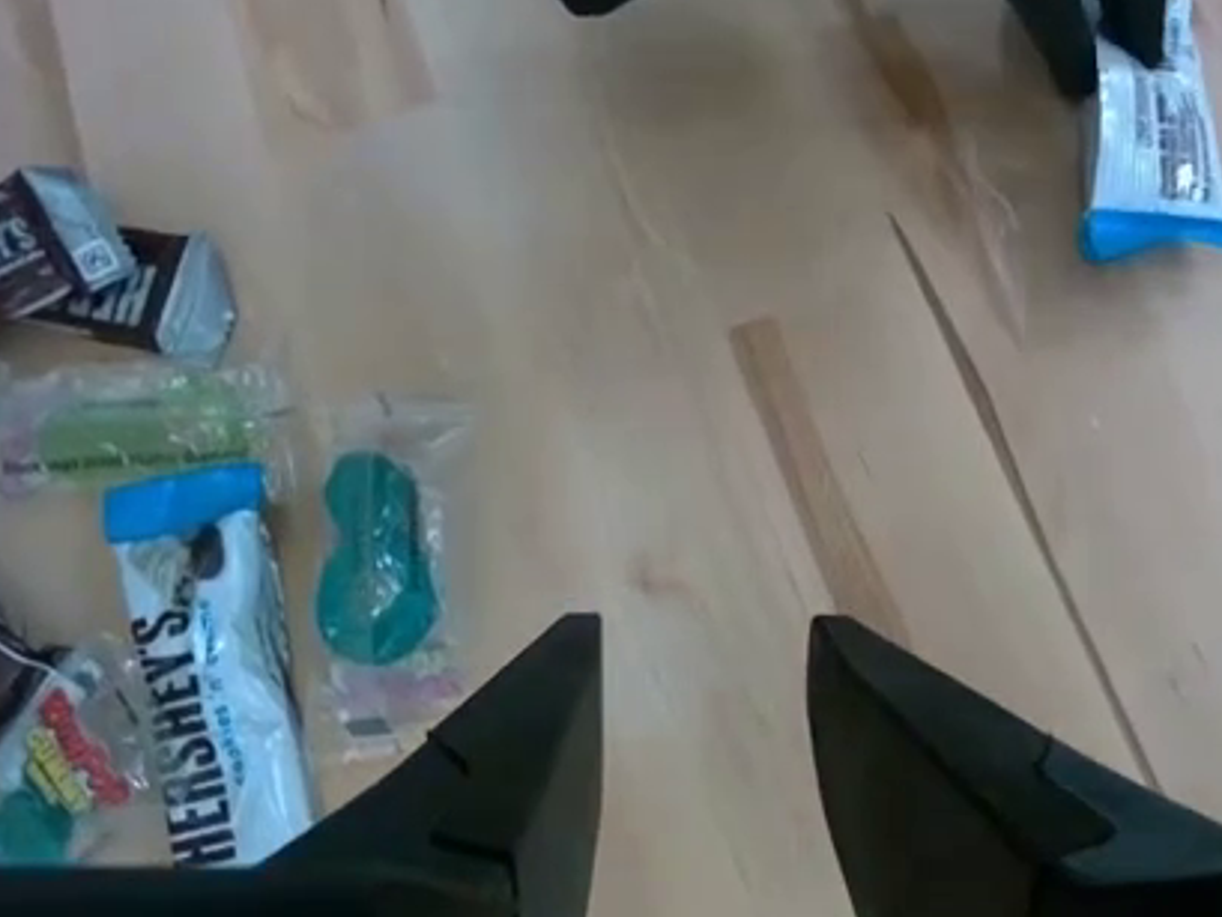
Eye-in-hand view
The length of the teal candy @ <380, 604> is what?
4.2cm

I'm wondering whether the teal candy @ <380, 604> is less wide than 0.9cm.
Nope

